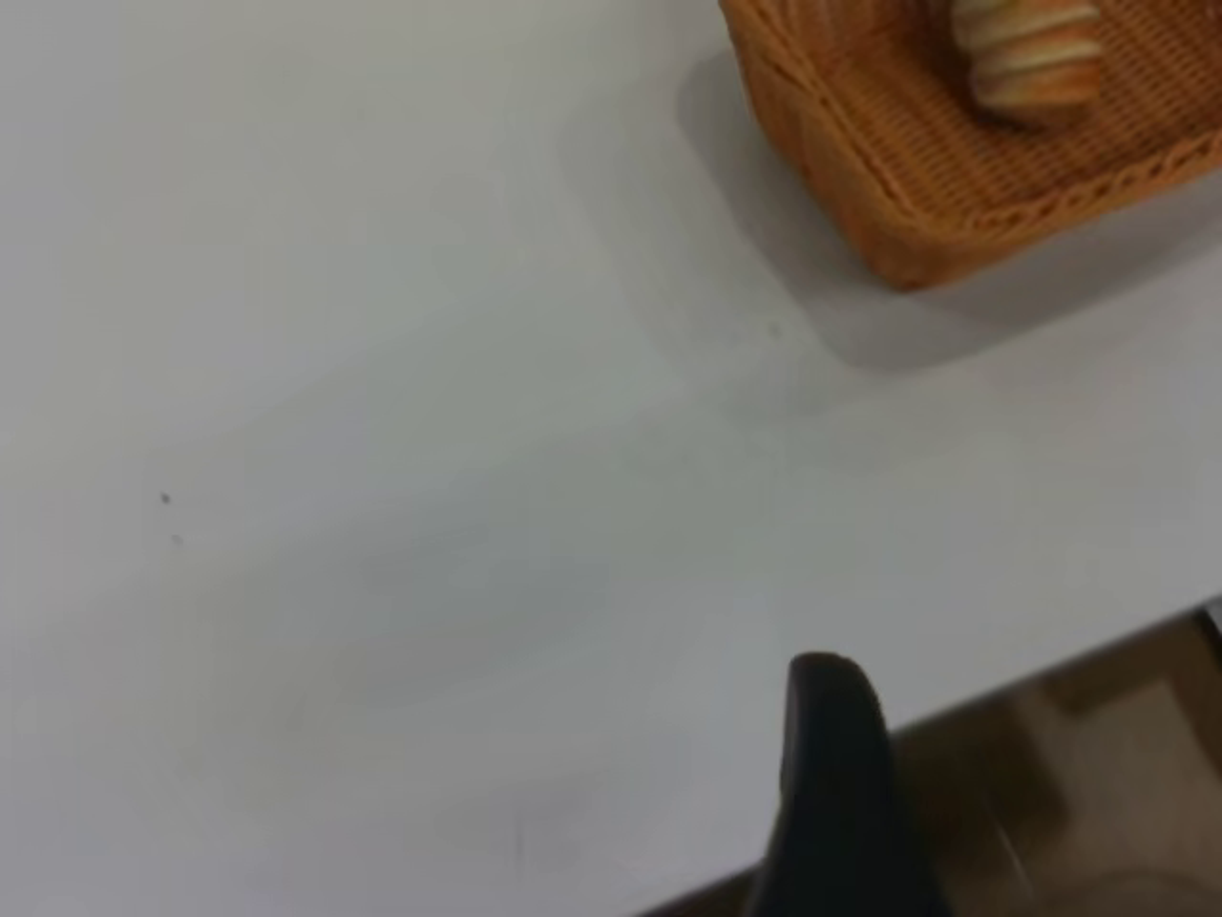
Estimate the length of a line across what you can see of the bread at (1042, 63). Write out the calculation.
True span ≈ 5.5 cm
Edges: (969, 63), (1098, 63)
Span in the image = 1098 - 969 = 129 px
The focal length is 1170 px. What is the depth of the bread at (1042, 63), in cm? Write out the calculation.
Distance from the camera = focal length · true span / span in the image = 1170 · 5.5 / 129 = 49.9 cm
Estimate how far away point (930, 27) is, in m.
0.577
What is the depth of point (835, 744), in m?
0.104
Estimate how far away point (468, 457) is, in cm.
49.6
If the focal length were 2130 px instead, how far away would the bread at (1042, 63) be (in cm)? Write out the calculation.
Distance from the camera = focal length · true span / span in the image = 2130 · 5.5 / 129 = 90.8 cm
